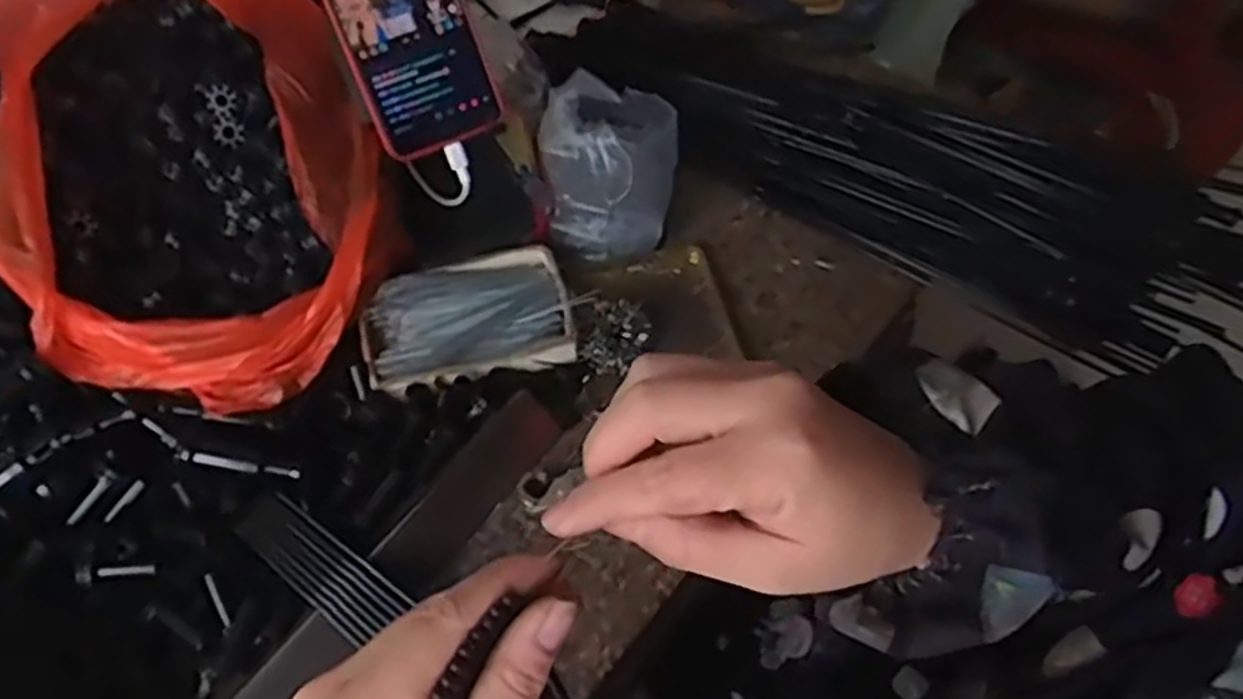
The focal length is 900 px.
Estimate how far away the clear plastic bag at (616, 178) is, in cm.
62.1
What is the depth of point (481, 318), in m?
0.554
